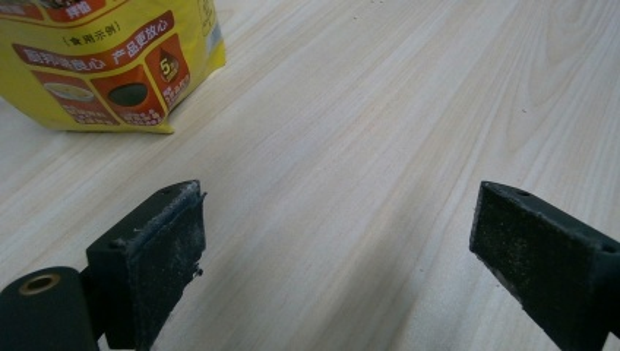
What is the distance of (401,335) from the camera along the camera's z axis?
10.8cm

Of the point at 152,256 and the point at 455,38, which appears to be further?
the point at 455,38

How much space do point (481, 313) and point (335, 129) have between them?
0.094 meters

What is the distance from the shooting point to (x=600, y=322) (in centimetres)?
6.0

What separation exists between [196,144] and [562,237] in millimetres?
127

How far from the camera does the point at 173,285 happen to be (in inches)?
2.94

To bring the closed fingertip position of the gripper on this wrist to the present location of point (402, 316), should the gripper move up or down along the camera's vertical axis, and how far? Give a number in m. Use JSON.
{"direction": "down", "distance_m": 0.042}

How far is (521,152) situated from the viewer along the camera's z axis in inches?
5.99

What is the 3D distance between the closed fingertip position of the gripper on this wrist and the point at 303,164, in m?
0.029

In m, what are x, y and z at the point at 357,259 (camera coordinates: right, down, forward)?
(0.018, 0.032, 0.120)

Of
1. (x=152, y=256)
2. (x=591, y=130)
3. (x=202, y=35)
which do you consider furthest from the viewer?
(x=591, y=130)

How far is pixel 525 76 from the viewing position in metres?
0.179

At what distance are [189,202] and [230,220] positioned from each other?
0.042 meters

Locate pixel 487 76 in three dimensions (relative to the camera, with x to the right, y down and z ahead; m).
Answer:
(0.099, -0.055, 0.176)

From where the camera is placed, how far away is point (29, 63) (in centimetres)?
9.5

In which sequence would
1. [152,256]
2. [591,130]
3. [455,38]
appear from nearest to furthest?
[152,256] < [591,130] < [455,38]

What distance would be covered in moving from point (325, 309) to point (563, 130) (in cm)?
15.2

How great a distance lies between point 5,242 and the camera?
0.361 feet

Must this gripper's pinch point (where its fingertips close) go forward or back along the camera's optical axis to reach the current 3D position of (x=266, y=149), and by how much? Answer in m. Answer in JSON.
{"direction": "forward", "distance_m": 0.025}

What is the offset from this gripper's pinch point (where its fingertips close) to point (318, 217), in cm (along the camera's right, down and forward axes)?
(-0.6, 0.9, 1.3)

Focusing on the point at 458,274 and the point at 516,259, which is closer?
the point at 516,259

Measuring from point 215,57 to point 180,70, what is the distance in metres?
0.033

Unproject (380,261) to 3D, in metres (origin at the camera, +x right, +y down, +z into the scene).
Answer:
(0.027, 0.032, 0.120)

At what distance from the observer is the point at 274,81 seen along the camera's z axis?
0.520 feet

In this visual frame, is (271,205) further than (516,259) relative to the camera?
Yes

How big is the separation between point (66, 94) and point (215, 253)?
73mm

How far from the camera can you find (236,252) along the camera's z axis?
0.117 meters
